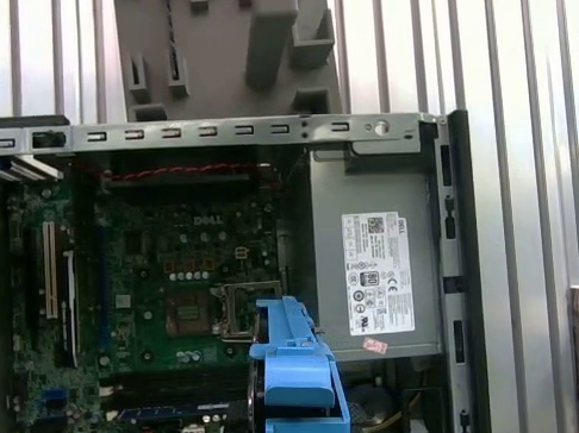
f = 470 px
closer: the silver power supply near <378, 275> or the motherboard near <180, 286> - The silver power supply.
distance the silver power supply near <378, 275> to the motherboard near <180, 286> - 20 cm.
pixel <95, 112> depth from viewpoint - 45 cm.
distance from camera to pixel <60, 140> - 27 cm.
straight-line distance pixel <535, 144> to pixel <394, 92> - 16 cm.
